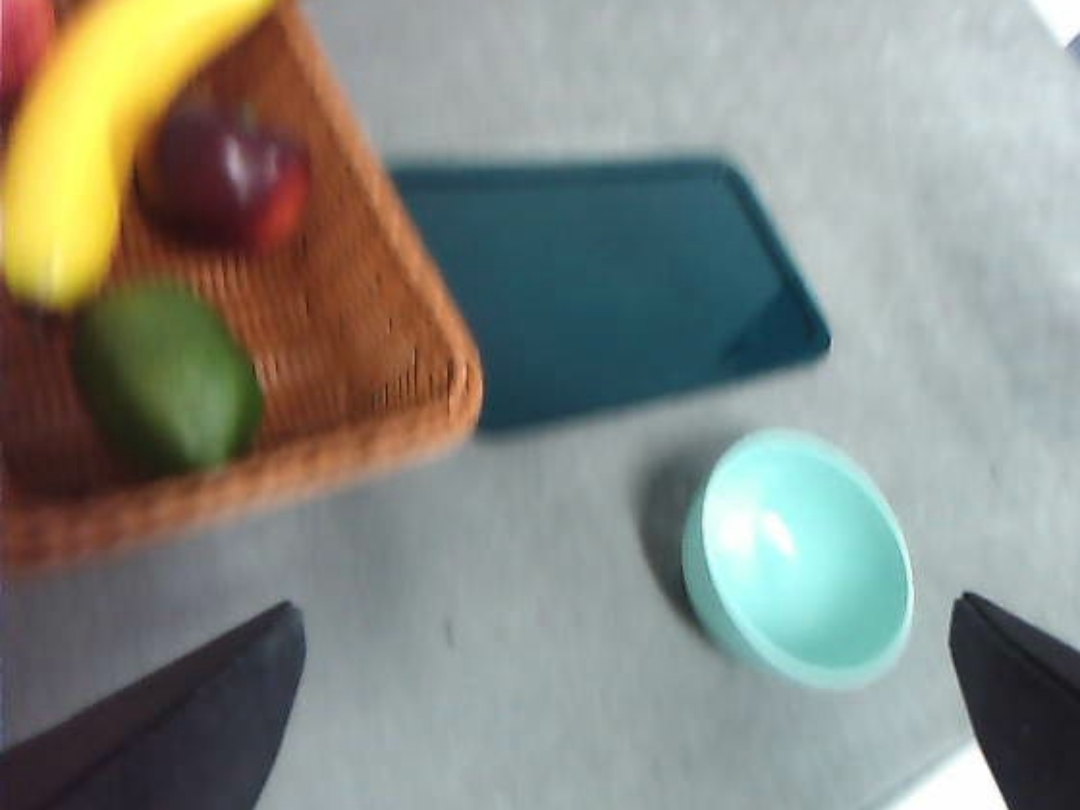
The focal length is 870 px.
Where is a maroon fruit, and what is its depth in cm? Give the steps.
Pixel: (228, 178)
Edge pixels: (196, 245), (245, 122)
Apparent size = √((245 - 196)² + (245 - 122)²) = 132 px
Physical size ≈ 5.5 cm
Distance = focal length · physical size / apparent size = 870 · 5.5 / 132 = 36.2 cm
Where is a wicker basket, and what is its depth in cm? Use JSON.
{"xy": [369, 317], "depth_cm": 37.8}
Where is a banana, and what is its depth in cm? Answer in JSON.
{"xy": [116, 110], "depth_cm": 35.0}
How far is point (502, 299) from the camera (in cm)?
46.0
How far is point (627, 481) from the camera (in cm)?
45.0
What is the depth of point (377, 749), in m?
0.338
